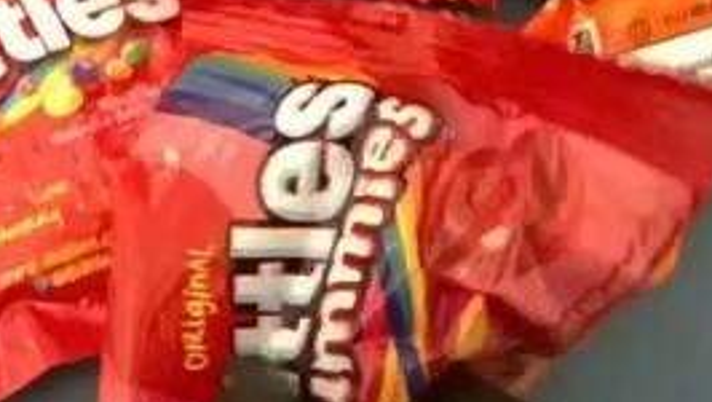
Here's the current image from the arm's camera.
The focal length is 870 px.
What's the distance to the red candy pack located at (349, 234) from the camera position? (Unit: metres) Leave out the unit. 0.098
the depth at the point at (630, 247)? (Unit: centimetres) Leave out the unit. 9.8
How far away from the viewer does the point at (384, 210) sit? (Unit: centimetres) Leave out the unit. 9.8
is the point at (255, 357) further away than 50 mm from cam Yes
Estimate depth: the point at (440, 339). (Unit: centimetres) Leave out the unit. 9.2
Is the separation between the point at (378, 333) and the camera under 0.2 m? Yes
